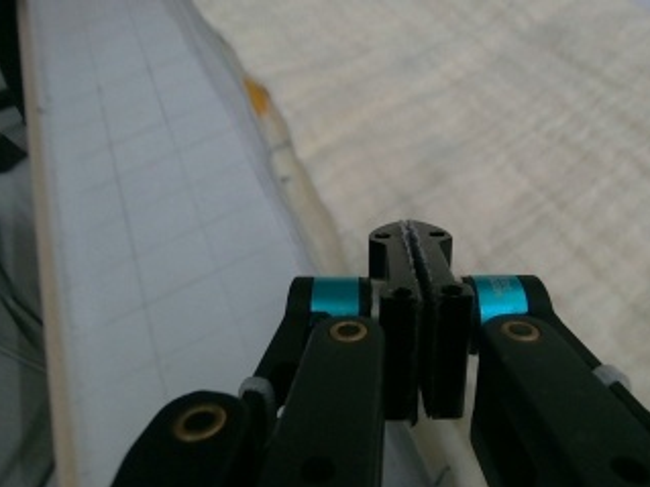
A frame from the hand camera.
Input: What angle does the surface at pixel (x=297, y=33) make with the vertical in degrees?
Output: about 89 degrees
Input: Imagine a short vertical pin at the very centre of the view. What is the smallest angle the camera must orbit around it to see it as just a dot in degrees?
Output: about 34 degrees
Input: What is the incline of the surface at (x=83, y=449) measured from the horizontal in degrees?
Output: about 0 degrees
